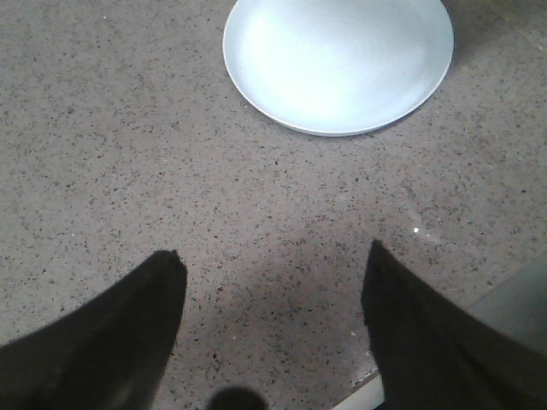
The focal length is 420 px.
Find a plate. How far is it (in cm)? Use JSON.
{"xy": [338, 60], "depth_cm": 35.2}
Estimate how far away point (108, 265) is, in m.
0.300
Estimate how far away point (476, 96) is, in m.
0.331
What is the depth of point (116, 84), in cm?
36.5
